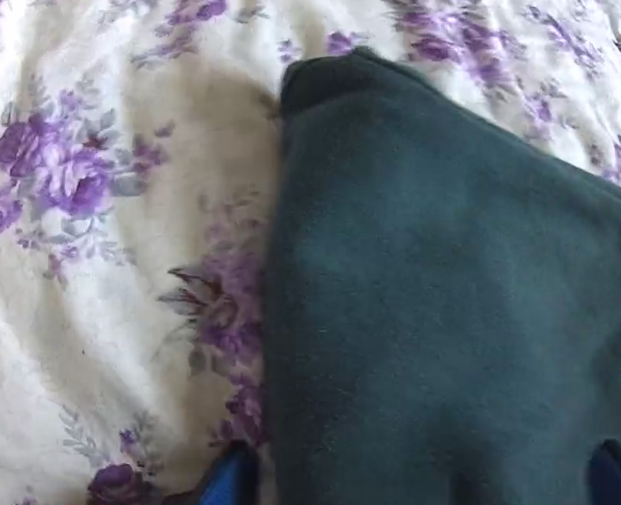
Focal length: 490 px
With the point at (61, 322) set to zero depth, the point at (581, 263) sits at three centimetres.
With the pants at (467, 404) set to zero depth, the point at (476, 133) sits at two centimetres.
With the point at (294, 203) set to zero depth, the point at (222, 70) sits at three centimetres.
Going straight from the pants at (467, 404) to the point at (294, 203) covers six centimetres.
The straight-line distance between the point at (222, 70) and the point at (61, 322) is nine centimetres.
As the crow flies, the point at (509, 437) to the point at (476, 133) is eight centimetres.
A string stretched from the point at (581, 263) to the point at (165, 290) would measure twelve centimetres.
The depth of the point at (165, 290) is twelve centimetres.
